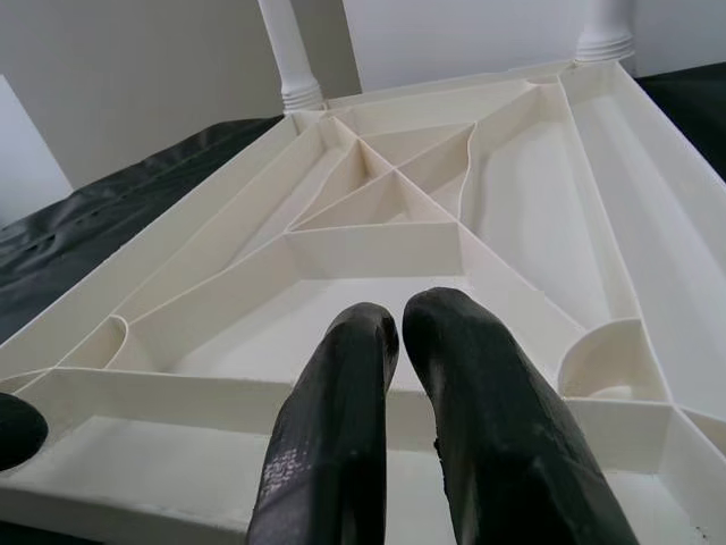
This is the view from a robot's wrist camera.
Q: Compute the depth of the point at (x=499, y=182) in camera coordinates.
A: 28.1 centimeters.
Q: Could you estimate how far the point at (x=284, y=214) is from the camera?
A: 32.2 centimeters.
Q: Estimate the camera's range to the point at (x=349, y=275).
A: 23.9 centimeters.
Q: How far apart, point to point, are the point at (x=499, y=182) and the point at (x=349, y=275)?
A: 11.5 centimeters.
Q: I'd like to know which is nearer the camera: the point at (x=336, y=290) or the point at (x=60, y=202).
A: The point at (x=336, y=290).
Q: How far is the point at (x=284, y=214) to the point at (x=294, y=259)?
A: 8.9 centimeters.
